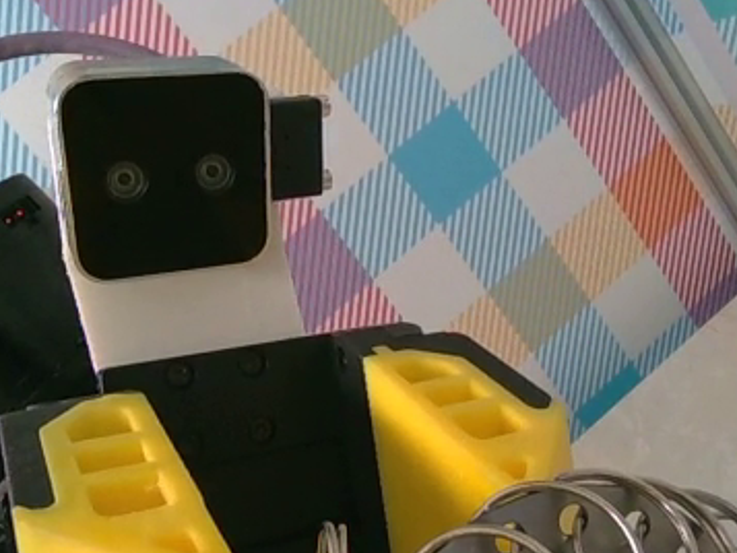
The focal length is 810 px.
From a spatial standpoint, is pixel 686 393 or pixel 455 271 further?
pixel 455 271

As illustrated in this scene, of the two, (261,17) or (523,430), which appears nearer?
(523,430)

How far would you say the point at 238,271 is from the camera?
0.581 feet

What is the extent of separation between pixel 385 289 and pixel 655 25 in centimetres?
38.6

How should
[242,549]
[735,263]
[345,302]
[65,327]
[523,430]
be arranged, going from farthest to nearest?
[735,263] → [345,302] → [65,327] → [242,549] → [523,430]

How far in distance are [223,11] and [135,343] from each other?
2.126 ft

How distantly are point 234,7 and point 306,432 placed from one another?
660 millimetres

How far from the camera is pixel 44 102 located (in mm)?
723

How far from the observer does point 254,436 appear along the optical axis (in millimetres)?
174

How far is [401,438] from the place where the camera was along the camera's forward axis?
5.92 inches

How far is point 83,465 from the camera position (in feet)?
0.410

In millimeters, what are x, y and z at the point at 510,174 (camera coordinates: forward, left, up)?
(852, -146, 104)

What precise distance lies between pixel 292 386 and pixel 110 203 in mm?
55

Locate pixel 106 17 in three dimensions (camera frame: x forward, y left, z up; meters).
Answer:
(0.732, 0.237, 0.233)

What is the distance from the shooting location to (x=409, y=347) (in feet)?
0.568

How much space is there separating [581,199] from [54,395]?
2.360 feet

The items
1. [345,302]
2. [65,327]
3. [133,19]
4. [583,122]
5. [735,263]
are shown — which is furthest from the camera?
[735,263]

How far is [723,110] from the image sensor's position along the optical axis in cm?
86.5

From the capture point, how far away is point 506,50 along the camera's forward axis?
33.07 inches

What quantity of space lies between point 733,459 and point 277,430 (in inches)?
23.42

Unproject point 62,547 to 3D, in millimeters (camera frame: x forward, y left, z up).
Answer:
(101, 40, -35)

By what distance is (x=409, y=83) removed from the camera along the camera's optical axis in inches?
32.06
